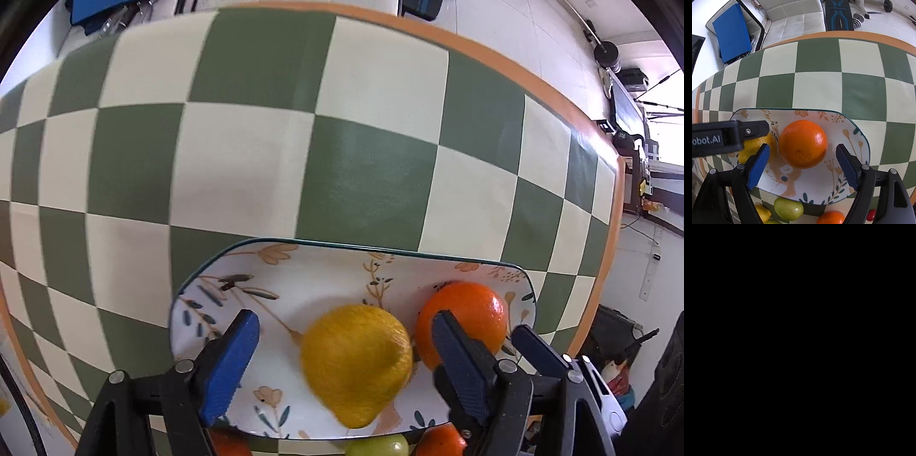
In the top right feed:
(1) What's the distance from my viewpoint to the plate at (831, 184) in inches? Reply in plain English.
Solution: The depth is 5.6 in.
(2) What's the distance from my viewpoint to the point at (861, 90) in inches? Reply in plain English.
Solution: The depth is 5.9 in.
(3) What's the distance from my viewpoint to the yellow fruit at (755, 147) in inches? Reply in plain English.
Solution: The depth is 4.7 in.
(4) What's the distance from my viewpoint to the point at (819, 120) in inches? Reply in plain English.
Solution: The depth is 5.7 in.
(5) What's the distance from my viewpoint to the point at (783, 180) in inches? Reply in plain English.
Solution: The depth is 6.5 in.
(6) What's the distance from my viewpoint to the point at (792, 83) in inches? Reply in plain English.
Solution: The depth is 7.1 in.
